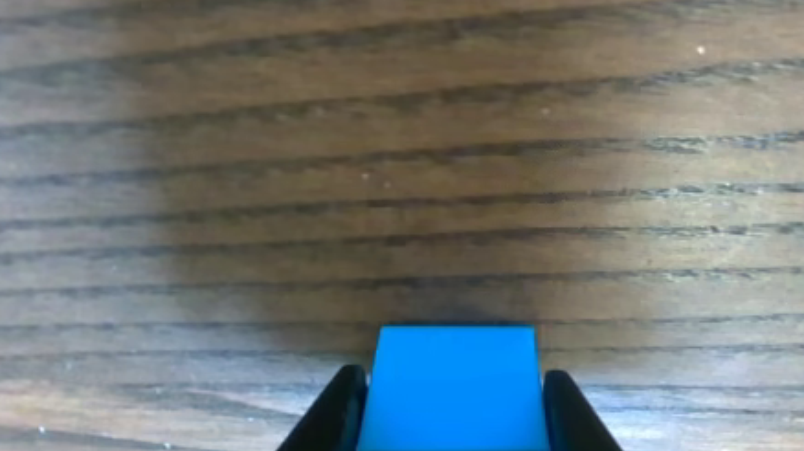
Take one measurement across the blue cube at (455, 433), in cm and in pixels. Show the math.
True span ≈ 2.5 cm
Edges: (360, 433), (546, 433)
Span in the image = 546 - 360 = 186 px
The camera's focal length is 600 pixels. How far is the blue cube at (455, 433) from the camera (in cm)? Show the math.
Distance = focal length * true span / span in the image = 600 * 2.5 / 186 = 8.1 cm
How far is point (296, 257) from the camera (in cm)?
9.9
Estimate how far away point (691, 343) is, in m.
0.103
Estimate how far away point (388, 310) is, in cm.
10.3
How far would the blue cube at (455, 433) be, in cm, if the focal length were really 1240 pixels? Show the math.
Distance = focal length * true span / span in the image = 1240 * 2.5 / 186 = 16.7 cm
